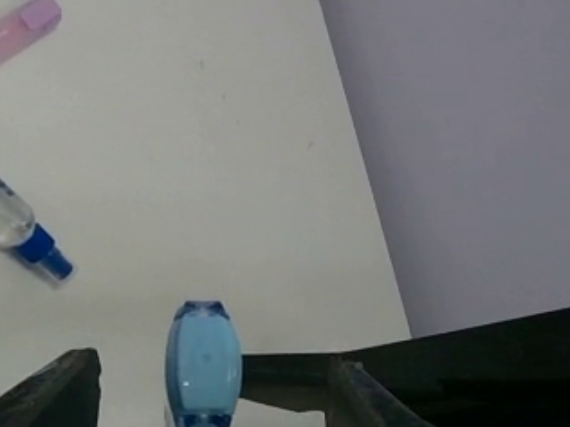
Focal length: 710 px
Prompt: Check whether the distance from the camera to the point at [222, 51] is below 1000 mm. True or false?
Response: true

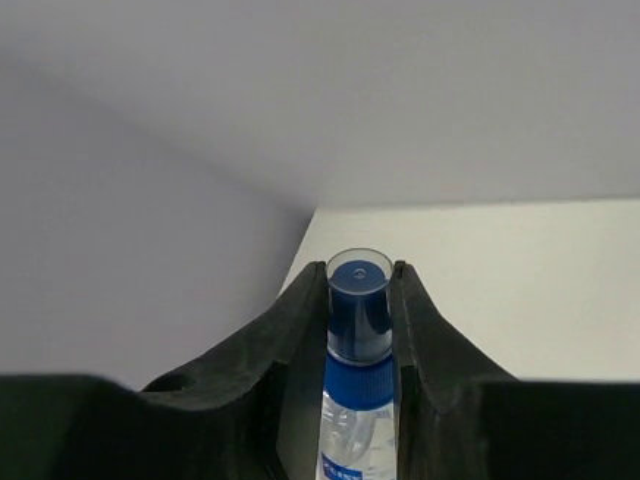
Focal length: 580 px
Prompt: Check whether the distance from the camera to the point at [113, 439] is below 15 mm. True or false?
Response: false

